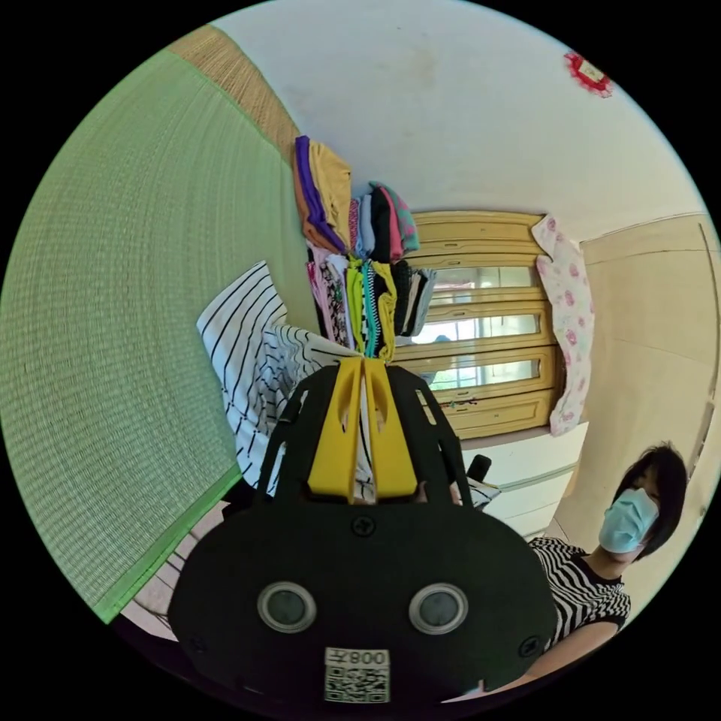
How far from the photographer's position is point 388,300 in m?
0.688

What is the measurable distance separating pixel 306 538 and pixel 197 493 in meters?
0.282

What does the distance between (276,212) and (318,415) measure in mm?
579

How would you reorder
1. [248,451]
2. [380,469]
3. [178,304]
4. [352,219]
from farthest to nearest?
1. [352,219]
2. [248,451]
3. [178,304]
4. [380,469]

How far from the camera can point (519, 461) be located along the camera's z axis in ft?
4.841

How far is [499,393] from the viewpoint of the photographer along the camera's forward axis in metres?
1.538

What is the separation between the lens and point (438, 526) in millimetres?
46

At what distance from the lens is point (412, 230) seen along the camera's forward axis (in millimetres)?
1020

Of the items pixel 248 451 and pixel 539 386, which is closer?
pixel 248 451

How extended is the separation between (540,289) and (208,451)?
2.022 meters

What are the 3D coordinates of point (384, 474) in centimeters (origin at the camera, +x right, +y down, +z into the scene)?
(0.7, 3.6, 6.5)

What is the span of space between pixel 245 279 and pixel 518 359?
1.846 meters

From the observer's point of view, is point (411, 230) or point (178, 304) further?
point (411, 230)

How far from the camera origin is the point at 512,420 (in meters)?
1.540

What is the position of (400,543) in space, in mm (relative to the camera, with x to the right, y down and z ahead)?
(10, 45, 43)

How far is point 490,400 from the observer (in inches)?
61.71

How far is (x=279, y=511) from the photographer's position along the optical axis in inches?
1.93

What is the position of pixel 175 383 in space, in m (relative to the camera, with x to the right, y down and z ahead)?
(-0.231, 0.020, 0.200)

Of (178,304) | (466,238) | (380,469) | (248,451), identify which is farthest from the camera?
(466,238)

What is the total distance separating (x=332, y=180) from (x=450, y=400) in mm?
1634

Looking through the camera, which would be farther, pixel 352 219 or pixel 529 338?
pixel 529 338

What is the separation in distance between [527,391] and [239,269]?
2.007 metres

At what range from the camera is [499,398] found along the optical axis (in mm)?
1542
